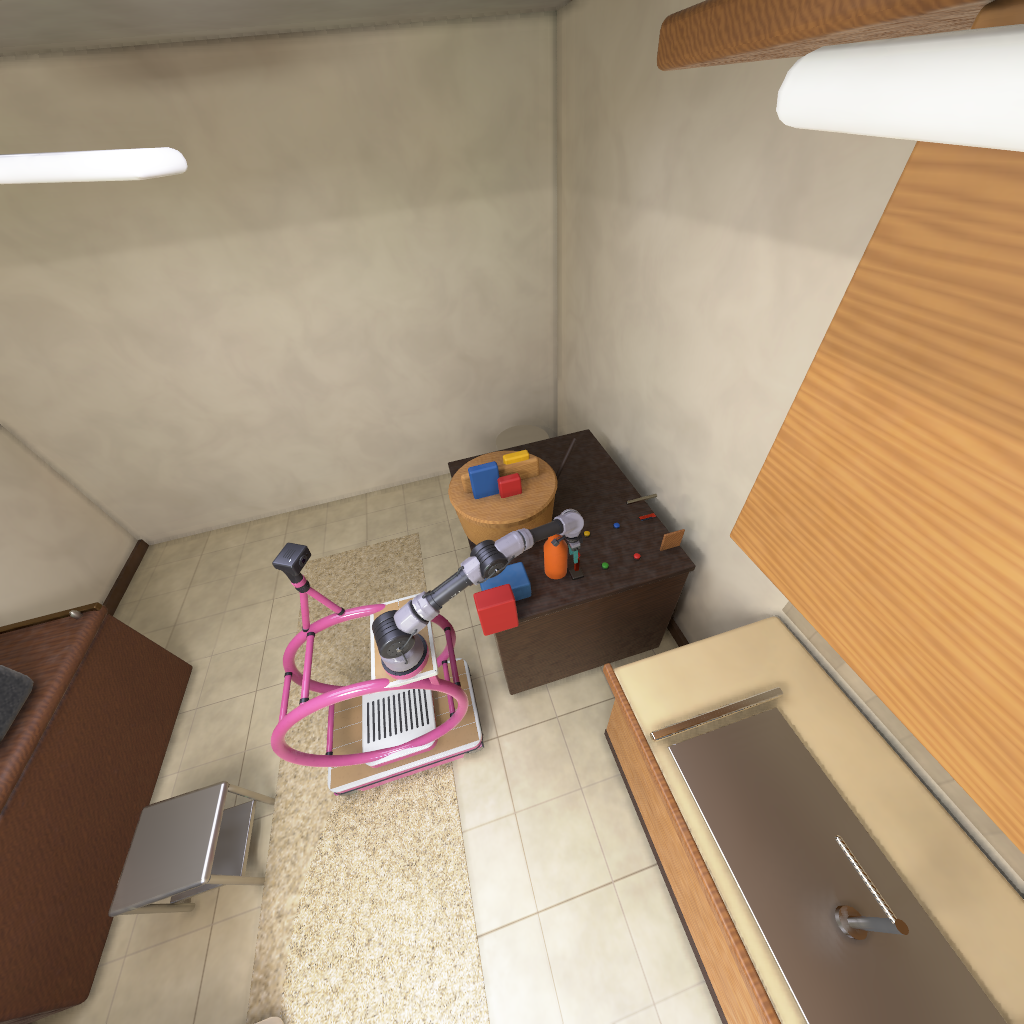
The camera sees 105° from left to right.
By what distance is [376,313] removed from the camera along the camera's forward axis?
2793 millimetres

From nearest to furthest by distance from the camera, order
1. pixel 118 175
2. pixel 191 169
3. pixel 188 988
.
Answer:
pixel 118 175, pixel 188 988, pixel 191 169

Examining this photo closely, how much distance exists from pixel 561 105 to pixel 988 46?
292.9 centimetres

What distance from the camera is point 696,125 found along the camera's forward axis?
1398 mm

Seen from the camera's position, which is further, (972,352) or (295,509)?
(295,509)

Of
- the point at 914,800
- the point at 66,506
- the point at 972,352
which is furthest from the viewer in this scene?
the point at 66,506

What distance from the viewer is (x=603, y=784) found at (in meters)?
2.009

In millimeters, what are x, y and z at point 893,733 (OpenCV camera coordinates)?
(1236, 717, 1256)

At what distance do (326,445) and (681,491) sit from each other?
2.869 m

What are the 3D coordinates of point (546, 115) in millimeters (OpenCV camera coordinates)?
(208, -2385, 2332)

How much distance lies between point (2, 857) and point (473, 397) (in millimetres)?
3448

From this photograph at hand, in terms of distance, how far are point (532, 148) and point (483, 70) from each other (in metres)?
0.432

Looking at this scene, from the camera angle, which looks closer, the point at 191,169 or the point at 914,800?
the point at 914,800

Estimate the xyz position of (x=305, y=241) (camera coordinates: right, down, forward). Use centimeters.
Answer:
(-128.9, -168.9, 242.1)

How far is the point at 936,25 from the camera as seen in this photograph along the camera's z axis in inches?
23.97

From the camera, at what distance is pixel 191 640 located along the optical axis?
281.6 cm

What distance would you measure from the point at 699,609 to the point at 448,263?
9.138ft

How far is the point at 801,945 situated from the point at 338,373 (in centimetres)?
360.7

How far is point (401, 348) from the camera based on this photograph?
299.9cm

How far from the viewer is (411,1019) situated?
4.994 feet

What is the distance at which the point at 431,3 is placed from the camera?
1704 mm

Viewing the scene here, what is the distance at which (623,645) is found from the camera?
229.8 centimetres

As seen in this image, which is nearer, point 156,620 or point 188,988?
point 188,988
